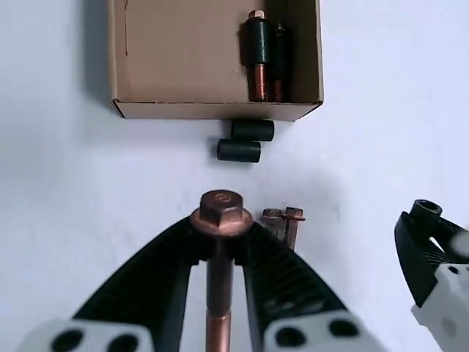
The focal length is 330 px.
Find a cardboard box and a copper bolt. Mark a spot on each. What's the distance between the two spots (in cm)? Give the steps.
Cardboard box: pixel (176, 67), depth ≈ 30.1 cm
Copper bolt: pixel (294, 214), depth ≈ 27.7 cm
Difference across the image ≈ 16.6 cm
Depth difference = 30.1 − 27.7 = 2.4 cm
Distance = √(difference across the image² + depth difference²) = √(16.6² + 2.4²) = 16.8 cm
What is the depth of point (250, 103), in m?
0.250
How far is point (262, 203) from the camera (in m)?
0.293
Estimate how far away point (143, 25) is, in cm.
30.3
